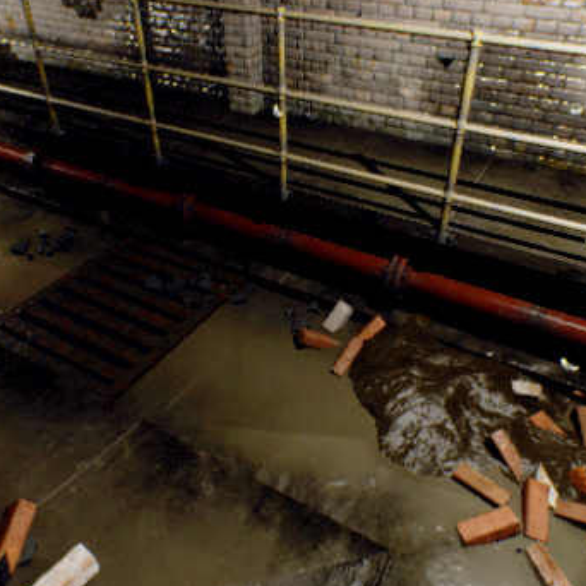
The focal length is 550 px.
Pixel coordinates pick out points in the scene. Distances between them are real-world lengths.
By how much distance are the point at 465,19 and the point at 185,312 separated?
3190 millimetres

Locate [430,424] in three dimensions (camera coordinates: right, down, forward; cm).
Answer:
(87, 81, 345)

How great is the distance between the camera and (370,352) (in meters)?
4.05

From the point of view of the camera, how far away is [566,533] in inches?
119

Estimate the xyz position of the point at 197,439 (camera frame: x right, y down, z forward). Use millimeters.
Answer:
(-594, 915, 3535)

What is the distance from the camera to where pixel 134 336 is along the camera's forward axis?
4256 millimetres

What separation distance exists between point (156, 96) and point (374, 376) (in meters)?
3.95

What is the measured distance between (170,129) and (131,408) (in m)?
2.20

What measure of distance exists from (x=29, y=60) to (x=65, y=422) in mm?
5491

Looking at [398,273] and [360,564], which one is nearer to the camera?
[360,564]

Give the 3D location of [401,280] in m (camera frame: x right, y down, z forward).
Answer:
(0.80, -0.10, 4.00)

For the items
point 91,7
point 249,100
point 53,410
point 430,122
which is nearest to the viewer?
point 430,122

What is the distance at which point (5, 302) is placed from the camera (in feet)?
15.2

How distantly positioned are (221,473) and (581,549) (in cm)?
198

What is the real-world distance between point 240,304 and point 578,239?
2580 mm

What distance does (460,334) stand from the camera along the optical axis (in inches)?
161

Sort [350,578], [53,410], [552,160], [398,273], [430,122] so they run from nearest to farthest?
[350,578], [430,122], [53,410], [398,273], [552,160]

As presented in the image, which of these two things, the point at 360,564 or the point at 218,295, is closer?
the point at 360,564

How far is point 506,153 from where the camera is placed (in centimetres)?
453

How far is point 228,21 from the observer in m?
4.95

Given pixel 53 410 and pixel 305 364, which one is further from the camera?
pixel 305 364

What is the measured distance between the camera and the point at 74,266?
199 inches

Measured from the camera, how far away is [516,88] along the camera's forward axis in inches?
166
